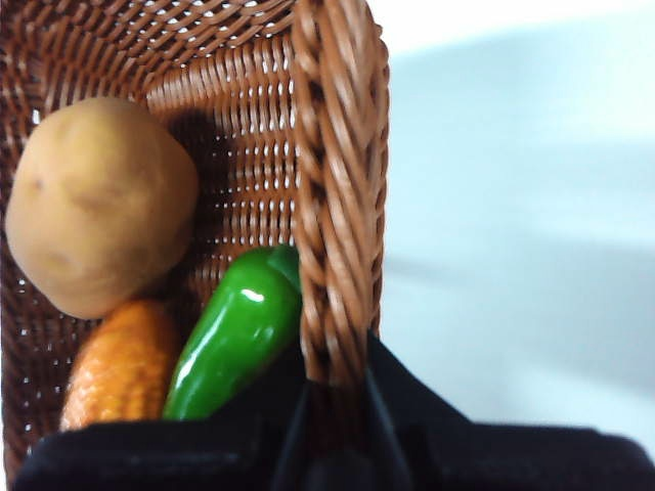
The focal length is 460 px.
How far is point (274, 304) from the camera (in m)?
0.132
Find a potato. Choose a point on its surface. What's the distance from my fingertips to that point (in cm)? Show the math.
Where the fingertips would meet: at (339, 354), depth: about 12.3 cm
Potato: at (98, 205), depth: about 16.9 cm
Forward = object depth - fingertip depth = 16.9 - 12.3 = 4.6 cm
Right of the fingertips: about -8.7 cm
Down from the fingertips: about -4.4 cm
Total distance = sqrt(forward^2 + right^2 + down^2) = sqrt(4.6^2 + (-8.7)^2 + (-4.4)^2) = 10.8 cm
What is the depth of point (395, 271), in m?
0.296
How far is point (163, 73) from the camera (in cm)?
22.8
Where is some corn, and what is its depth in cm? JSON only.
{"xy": [123, 362], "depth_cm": 17.0}
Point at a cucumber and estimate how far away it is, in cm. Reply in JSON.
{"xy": [235, 331], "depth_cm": 13.3}
